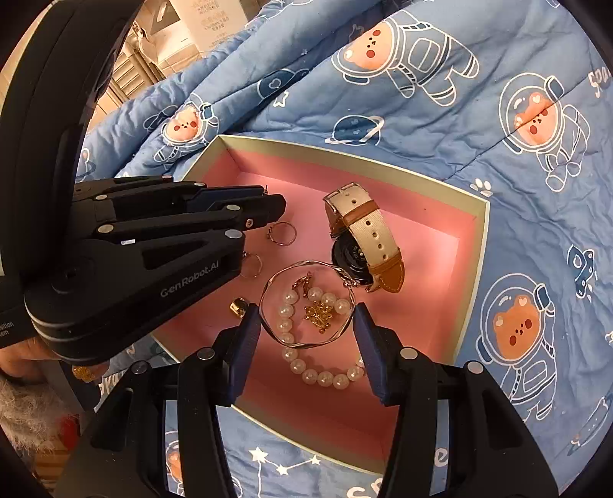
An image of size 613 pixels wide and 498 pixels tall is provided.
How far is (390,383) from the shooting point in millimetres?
67

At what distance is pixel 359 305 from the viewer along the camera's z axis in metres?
0.114

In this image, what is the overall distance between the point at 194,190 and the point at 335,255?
3.82 inches

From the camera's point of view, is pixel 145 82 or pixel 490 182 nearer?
pixel 490 182

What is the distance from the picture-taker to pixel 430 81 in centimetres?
12.6

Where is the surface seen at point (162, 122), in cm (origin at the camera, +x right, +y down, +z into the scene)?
(-16.6, -14.4, 20.7)

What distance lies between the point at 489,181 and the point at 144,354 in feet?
1.070

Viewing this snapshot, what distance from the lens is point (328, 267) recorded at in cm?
15.5

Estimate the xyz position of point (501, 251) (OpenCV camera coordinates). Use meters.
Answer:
(0.142, 0.003, 0.127)

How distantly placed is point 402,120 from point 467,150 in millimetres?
61

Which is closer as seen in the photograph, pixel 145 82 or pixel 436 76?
pixel 436 76

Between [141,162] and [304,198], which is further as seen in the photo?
[141,162]

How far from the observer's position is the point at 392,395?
0.063m

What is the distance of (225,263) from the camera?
3.45 inches

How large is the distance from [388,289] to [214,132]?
0.714 feet

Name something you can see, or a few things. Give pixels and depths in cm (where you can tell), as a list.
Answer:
- pearl bracelet (326, 377)
- watch (364, 237): 10.2 cm
- thin bangle (307, 304)

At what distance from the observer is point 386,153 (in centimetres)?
18.1

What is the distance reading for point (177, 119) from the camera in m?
0.202
